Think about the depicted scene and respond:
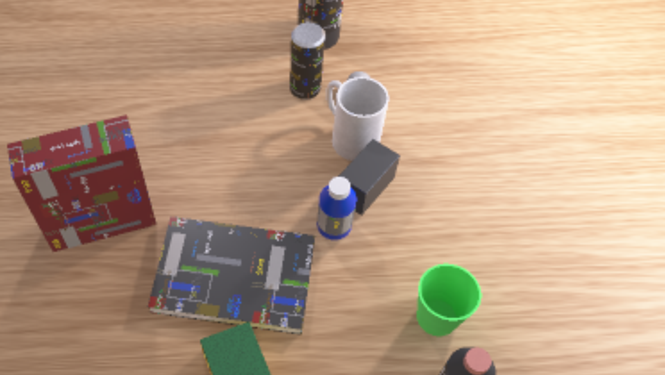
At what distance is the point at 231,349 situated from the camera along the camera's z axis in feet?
3.242

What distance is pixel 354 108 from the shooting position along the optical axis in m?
1.218

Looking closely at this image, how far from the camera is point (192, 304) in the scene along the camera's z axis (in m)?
1.039

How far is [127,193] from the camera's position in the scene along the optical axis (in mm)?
1031

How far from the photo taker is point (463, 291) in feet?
3.433

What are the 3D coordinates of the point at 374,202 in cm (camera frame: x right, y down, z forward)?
(6.2, 2.4, 117.5)

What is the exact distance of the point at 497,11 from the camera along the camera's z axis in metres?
1.411

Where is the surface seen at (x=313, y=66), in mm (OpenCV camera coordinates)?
(-33, -192, 1205)

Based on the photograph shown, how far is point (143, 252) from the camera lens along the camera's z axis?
1.099 m

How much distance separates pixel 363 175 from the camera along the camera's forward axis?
1122mm

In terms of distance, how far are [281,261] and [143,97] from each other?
400mm

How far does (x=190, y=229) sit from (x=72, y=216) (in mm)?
174

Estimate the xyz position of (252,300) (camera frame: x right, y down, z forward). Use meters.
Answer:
(-0.114, 0.161, 1.049)

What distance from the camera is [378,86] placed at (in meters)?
1.160
